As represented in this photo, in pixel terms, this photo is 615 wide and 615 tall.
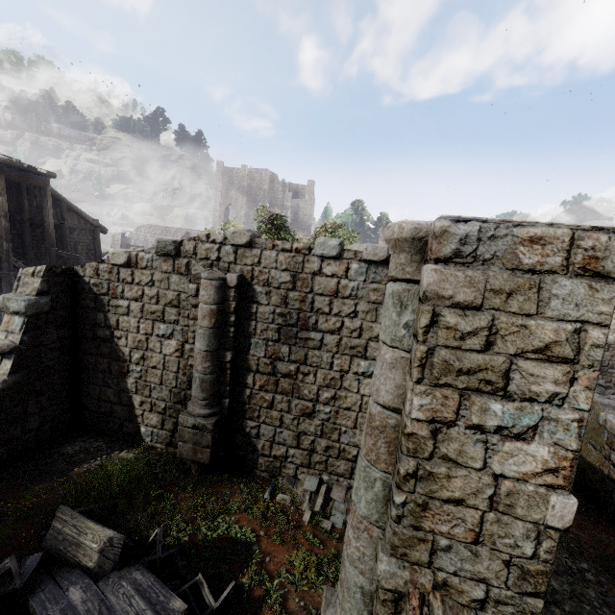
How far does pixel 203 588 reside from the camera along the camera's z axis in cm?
513

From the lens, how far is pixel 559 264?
7.34 feet

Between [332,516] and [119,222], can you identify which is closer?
[332,516]

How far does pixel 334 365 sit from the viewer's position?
790 cm

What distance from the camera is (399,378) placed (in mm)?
2900

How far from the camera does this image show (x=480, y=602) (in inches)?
105

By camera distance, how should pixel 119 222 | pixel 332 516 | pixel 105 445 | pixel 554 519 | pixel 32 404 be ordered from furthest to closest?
pixel 119 222 > pixel 105 445 > pixel 32 404 > pixel 332 516 > pixel 554 519

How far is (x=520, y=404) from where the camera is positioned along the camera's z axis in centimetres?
240

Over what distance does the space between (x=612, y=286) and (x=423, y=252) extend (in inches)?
51.6

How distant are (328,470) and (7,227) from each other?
1916 cm

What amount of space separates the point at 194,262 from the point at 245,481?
6.13 metres

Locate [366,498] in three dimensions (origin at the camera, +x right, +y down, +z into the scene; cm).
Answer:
(61, 196, 316)

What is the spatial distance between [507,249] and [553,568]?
883cm

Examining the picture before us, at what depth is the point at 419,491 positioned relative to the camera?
265cm

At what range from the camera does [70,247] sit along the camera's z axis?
2097 centimetres

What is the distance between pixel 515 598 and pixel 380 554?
112 centimetres

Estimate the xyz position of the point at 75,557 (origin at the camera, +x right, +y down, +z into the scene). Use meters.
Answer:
(-4.33, 4.67, 5.74)

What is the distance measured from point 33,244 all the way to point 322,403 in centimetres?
2122

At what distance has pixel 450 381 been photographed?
2.49 m

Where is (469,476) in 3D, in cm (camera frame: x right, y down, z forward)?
(134, 140, 255)

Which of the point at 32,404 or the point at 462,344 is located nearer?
the point at 462,344

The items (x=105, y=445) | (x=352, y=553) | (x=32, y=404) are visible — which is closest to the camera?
(x=352, y=553)

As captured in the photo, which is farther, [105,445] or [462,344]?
[105,445]
